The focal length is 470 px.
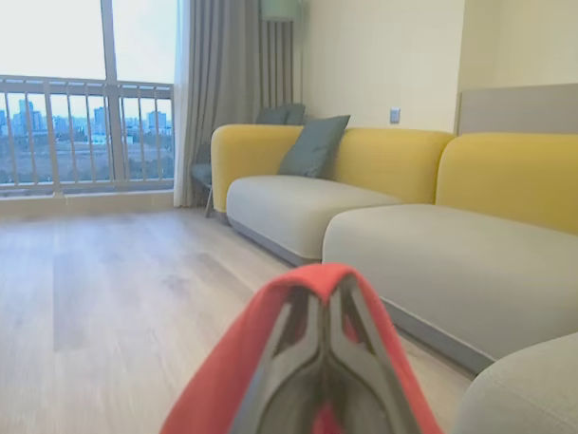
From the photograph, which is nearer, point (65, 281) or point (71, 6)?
point (65, 281)

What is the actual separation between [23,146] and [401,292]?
3.298 meters

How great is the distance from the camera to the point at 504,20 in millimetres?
2535

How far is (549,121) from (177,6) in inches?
119.26

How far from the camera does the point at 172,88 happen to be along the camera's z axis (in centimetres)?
406.7

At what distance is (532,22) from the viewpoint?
2.370 metres

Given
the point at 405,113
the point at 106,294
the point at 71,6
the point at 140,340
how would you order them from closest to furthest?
1. the point at 140,340
2. the point at 106,294
3. the point at 405,113
4. the point at 71,6

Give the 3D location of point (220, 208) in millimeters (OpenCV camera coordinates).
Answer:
(-479, -58, 3330)

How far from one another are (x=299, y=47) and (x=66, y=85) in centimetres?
189.4

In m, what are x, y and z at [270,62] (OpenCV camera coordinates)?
(-0.165, -1.346, 4.109)

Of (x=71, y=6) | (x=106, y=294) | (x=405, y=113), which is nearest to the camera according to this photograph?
(x=106, y=294)

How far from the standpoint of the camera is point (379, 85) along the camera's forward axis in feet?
10.263

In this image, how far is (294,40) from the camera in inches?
163.75

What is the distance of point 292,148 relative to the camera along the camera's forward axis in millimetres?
3214

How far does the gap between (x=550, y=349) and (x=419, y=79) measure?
237.5cm

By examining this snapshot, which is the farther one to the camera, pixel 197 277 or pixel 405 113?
pixel 405 113

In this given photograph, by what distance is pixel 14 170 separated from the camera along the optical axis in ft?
12.071

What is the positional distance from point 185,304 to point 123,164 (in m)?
2.474

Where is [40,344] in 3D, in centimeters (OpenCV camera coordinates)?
(-79.6, 41.0, 155.1)

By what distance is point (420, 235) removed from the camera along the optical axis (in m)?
1.481

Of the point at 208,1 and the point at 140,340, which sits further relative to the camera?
the point at 208,1

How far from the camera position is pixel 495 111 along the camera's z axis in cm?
224.8

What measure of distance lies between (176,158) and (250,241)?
59.51 inches
